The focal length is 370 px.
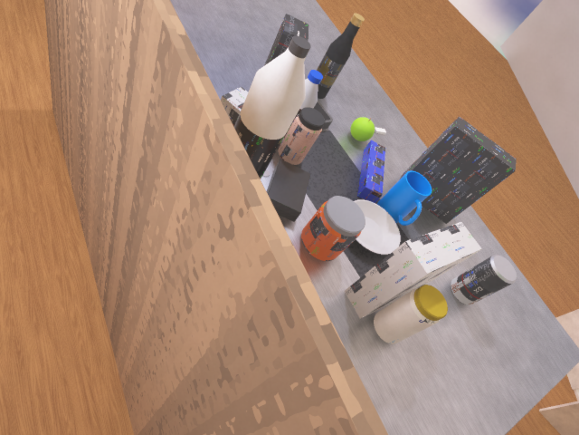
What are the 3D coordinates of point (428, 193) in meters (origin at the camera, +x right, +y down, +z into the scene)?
(0.312, -0.054, 0.843)

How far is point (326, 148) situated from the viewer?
95.7 cm

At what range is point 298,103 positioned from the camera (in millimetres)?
596

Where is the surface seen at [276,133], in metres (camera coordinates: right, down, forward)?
(-0.022, -0.142, 0.635)

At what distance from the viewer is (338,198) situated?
27.68 inches

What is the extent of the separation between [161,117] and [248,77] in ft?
2.016

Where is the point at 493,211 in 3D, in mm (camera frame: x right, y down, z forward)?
(1345, -39, 2472)

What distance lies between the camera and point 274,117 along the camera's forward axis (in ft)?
1.977

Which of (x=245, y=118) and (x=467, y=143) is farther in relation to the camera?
(x=467, y=143)

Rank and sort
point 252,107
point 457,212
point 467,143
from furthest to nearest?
point 457,212 > point 467,143 > point 252,107

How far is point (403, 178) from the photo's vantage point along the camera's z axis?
2.752ft

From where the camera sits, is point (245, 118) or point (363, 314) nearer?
point (245, 118)

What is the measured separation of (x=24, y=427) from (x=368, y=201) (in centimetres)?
101.5

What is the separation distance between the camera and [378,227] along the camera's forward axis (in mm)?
860

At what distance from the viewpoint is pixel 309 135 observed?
2.594 feet

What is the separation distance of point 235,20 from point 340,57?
37.9 cm

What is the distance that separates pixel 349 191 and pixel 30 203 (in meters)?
1.073

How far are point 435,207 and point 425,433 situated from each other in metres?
0.540

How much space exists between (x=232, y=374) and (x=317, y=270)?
36.9 cm

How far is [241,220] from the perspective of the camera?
31.0 cm

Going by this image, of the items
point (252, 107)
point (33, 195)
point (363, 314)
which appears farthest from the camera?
point (33, 195)

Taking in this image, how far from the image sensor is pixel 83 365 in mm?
1060

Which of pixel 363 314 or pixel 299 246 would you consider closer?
pixel 363 314
